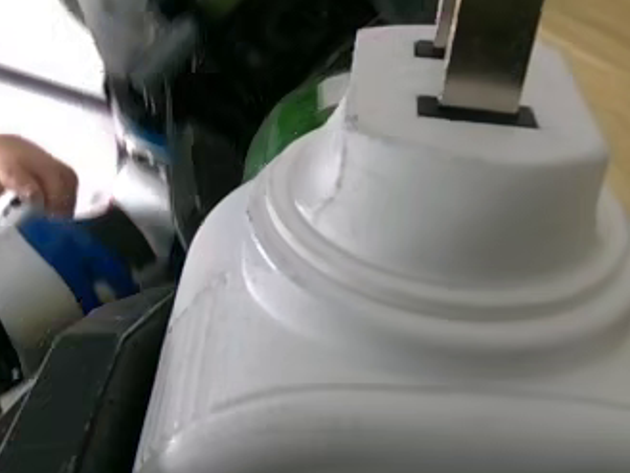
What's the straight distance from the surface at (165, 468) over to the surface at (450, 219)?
approximately 3.0 cm
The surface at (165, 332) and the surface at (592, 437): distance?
approximately 4.3 cm
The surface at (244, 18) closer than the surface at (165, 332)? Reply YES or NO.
NO
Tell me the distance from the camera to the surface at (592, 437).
approximately 6.0 cm
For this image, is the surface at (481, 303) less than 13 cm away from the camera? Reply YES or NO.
YES
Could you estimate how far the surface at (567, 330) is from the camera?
approximately 6.3 cm
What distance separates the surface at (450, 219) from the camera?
approximately 6.1 cm
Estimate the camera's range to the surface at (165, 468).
approximately 6.1 cm
